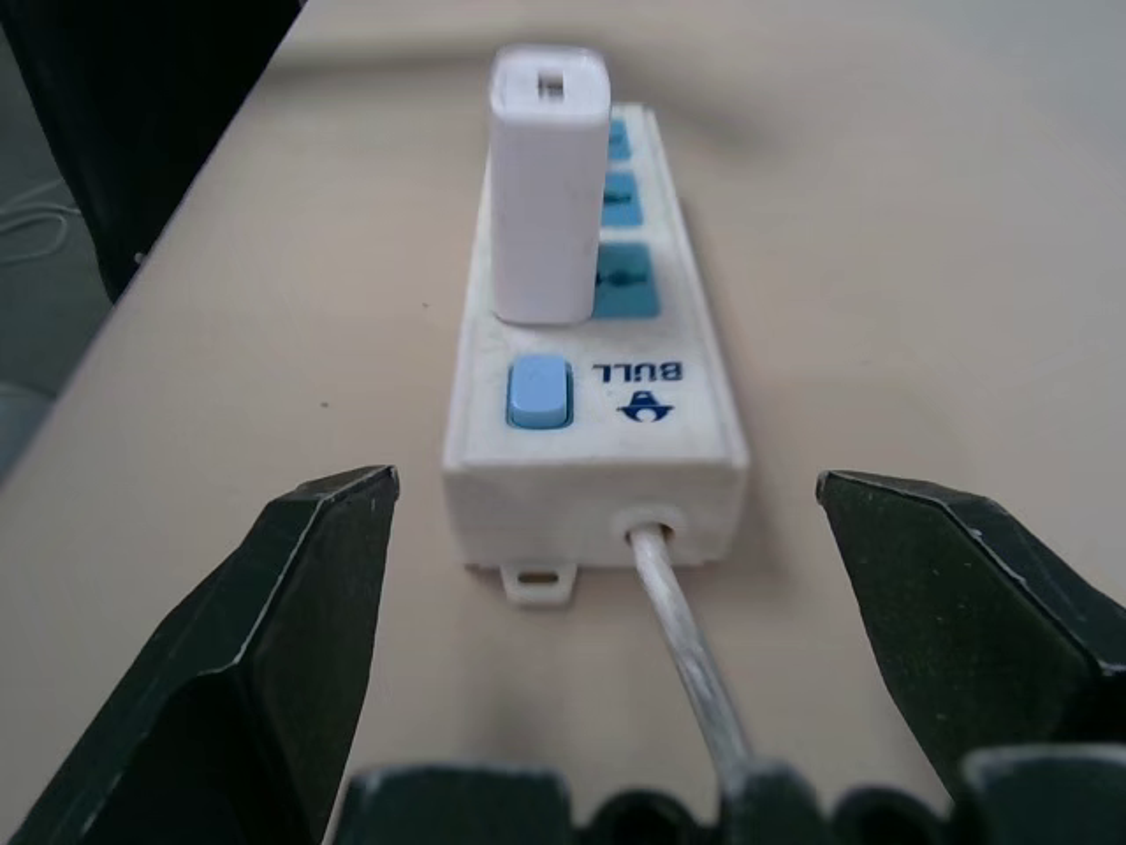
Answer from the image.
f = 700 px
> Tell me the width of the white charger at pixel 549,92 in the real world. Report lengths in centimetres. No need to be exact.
2
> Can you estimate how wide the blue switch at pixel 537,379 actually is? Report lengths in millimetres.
12
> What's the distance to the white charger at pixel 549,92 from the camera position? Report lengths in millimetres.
129
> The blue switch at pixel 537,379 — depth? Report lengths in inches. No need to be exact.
5
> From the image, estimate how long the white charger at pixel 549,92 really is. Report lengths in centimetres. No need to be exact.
6
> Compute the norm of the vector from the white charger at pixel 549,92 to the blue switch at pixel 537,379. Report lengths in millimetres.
54
